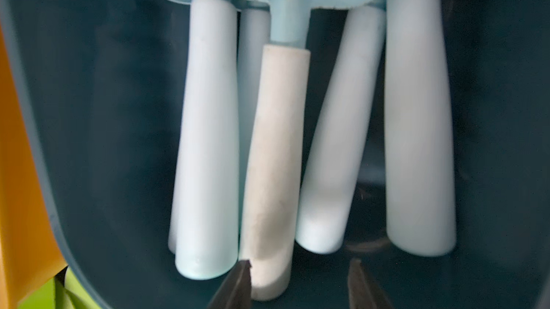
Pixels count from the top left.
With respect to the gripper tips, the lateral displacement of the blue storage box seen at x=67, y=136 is 9 centimetres left.
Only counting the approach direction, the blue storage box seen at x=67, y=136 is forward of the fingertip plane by 2 centimetres.
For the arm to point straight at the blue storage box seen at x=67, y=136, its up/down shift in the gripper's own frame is 4 centimetres up.
